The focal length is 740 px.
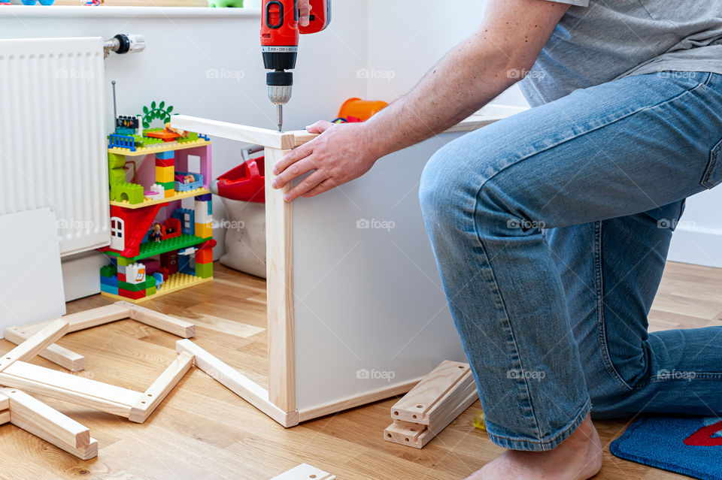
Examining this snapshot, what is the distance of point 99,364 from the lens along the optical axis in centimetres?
148

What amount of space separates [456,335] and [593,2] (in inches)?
29.6

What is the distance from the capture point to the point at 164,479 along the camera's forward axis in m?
1.05

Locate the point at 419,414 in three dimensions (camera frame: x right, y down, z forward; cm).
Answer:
(9, 28, 117)

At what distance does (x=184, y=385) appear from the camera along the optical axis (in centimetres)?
139

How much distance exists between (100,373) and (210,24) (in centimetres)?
110

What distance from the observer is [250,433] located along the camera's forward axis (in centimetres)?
120

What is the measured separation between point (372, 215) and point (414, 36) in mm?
1569

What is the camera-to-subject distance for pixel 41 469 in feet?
3.51

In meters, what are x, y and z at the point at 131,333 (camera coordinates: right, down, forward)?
(-0.52, 0.21, 1.66)

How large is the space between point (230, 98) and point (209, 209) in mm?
369

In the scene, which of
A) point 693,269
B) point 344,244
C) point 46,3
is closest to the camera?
point 344,244

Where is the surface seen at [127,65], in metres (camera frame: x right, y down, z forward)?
(-0.60, -0.45, 1.90)

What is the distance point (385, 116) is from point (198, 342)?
825 millimetres

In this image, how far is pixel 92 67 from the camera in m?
1.77

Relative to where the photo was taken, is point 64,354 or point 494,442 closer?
point 494,442

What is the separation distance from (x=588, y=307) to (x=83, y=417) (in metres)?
0.86

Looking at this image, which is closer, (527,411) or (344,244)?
(527,411)

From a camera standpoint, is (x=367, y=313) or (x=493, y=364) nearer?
(x=493, y=364)

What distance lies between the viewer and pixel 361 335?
1284 mm

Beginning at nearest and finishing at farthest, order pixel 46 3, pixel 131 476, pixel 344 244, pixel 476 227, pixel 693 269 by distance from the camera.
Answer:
pixel 476 227 < pixel 131 476 < pixel 344 244 < pixel 46 3 < pixel 693 269

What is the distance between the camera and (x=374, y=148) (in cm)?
103

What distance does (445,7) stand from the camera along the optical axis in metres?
2.56
